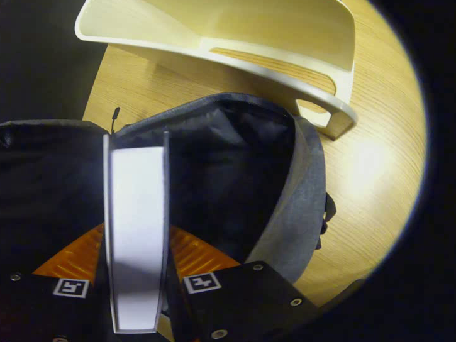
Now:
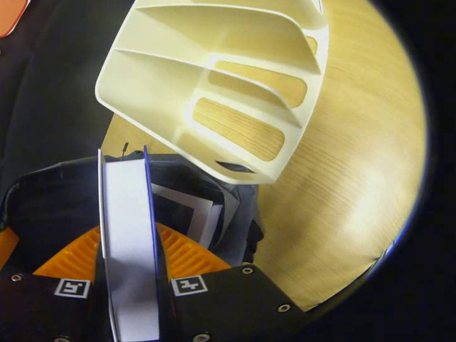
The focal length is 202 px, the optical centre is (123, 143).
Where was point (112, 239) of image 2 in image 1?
moved
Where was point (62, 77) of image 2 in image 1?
[25, 46]
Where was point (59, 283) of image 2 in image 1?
on the gripper
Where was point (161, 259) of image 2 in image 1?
on the gripper
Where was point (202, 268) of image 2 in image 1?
on the gripper
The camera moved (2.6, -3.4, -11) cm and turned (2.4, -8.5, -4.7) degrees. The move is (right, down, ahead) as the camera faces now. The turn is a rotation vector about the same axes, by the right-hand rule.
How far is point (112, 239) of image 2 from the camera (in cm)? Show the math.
Same point in image 1: it moved, so can't triangulate
Depth by eye ≈ 11.3 cm
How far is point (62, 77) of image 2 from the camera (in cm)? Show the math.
Same point in image 1: (25, 46)
Lens distortion: too large to triangulate
Depth by eye ≈ 49.8 cm
